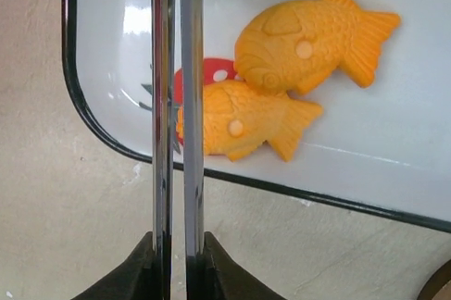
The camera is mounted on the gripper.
> To bring the orange fish cake seen at (294,44) to the white strawberry-print tray seen at (386,153), is the motion to the right or to the left in the image?
right
> Toward the orange fish cake seen at (294,44) in the image: is the white strawberry-print tray seen at (386,153) moved up or down?
up
